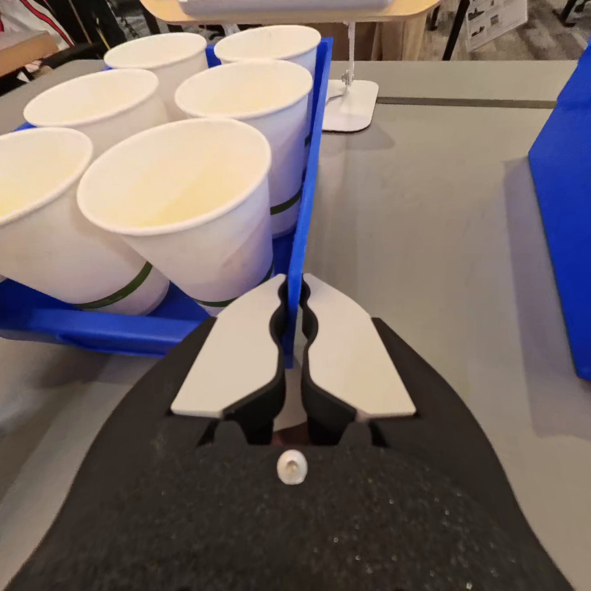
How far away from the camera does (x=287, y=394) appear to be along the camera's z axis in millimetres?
165

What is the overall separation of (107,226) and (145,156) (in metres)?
0.059

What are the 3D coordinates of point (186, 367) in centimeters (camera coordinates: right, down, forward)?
(-3.3, 2.2, 7.4)

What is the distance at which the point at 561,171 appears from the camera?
0.693 ft

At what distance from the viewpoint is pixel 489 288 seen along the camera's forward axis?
197 mm

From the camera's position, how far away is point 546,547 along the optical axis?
119mm

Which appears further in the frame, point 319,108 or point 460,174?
point 460,174

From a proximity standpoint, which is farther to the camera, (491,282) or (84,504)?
(491,282)

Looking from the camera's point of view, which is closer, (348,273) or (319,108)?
(319,108)

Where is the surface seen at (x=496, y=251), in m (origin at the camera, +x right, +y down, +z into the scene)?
(0.175, -0.038, 0.215)

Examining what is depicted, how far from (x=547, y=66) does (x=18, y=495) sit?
0.790 meters

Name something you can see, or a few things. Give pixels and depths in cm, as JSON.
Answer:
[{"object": "grey table", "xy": [432, 224], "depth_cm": 23.8}, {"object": "cups", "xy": [173, 173], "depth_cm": 13.9}]

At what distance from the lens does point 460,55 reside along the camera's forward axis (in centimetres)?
223.3

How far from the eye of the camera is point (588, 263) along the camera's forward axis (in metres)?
0.164

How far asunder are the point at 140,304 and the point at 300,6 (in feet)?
1.022

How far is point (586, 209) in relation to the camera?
17.4cm

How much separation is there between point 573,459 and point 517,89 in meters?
0.494

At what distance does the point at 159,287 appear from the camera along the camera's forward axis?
0.193m
